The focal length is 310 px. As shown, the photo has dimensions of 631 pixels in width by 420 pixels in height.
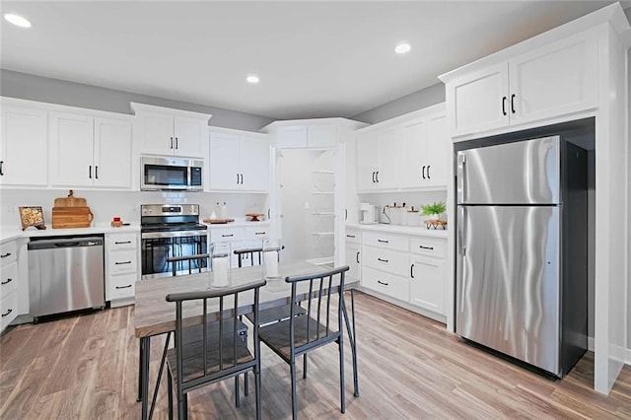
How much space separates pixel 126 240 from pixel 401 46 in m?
3.73

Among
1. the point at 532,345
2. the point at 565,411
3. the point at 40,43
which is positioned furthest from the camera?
the point at 40,43

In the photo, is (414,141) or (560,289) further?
(414,141)

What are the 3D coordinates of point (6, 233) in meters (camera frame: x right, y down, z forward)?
(-3.29, 0.25, 3.31)

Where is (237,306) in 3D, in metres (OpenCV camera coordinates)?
(-0.39, 0.48, 1.55)

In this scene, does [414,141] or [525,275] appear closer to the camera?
[525,275]

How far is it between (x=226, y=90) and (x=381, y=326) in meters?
3.48

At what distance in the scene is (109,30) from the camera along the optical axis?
8.76 feet

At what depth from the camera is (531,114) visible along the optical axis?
241 cm

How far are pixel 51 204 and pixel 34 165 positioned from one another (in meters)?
0.54

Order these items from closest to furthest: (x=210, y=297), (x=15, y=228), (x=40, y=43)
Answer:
(x=210, y=297) < (x=40, y=43) < (x=15, y=228)

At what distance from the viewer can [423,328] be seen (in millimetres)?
3162

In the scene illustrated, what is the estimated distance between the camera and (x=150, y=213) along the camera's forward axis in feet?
14.0

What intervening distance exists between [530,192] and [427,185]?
4.71 feet

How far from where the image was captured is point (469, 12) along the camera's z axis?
2438 millimetres

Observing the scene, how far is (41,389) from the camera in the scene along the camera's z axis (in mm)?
2141

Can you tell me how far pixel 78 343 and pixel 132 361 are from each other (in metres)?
0.74

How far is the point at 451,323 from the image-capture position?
3.04m

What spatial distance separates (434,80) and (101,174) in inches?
167

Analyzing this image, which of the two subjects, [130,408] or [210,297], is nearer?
[210,297]

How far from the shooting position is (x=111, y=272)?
3.68m

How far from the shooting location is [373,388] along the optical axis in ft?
7.09

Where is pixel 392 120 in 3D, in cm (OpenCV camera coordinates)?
(102, -117, 409)
